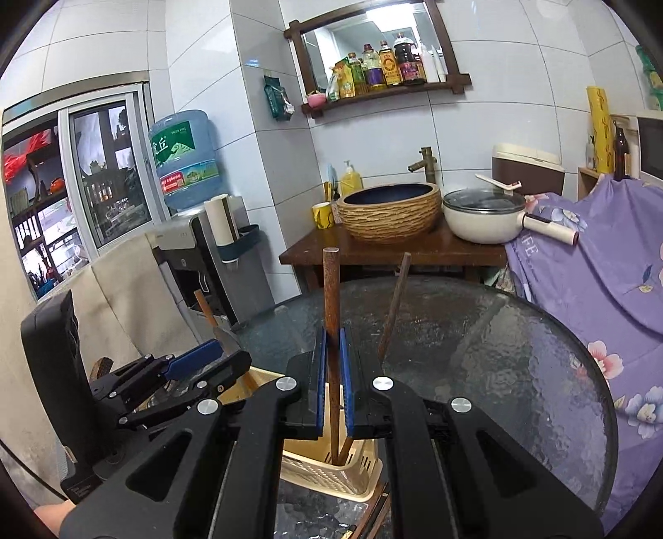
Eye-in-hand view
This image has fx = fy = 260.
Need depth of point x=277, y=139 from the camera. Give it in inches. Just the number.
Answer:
37.0
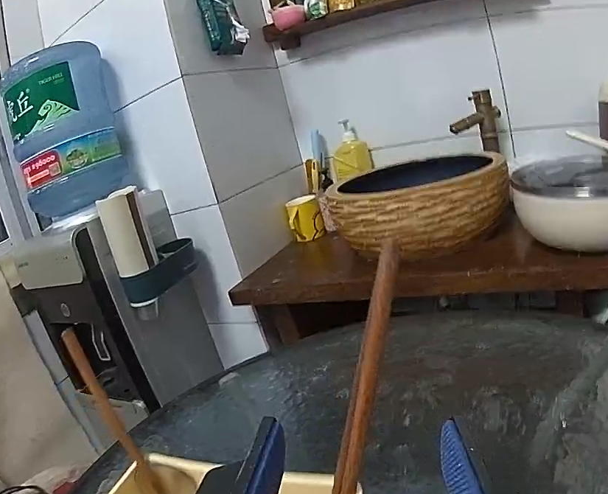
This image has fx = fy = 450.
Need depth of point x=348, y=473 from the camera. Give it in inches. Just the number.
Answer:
6.7
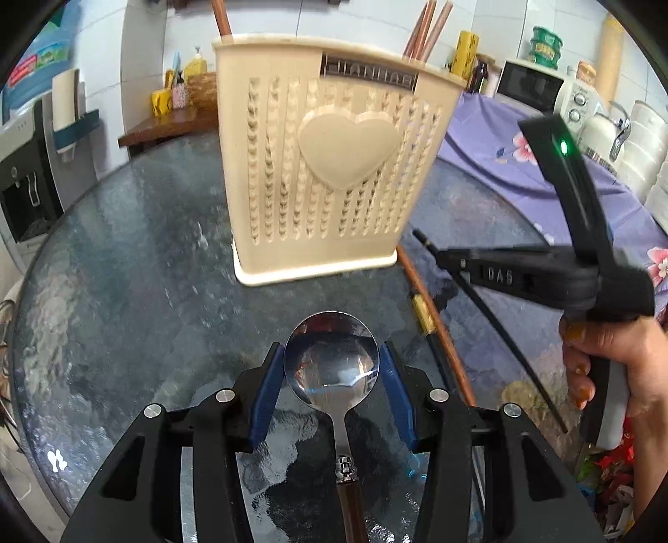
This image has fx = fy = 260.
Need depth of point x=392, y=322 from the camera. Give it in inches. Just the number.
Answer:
6.9
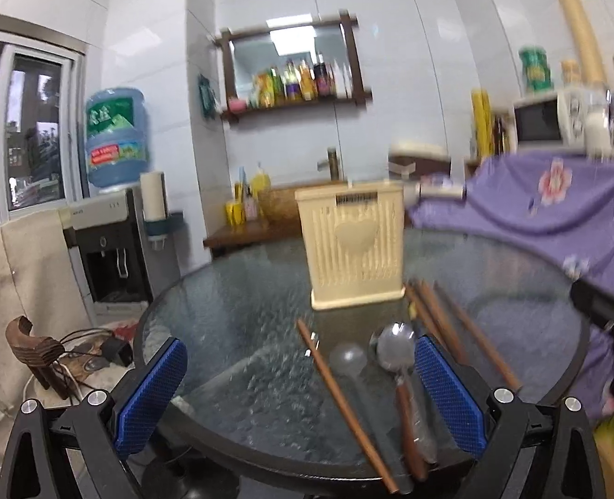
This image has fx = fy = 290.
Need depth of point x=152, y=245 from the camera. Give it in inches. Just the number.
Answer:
36.3
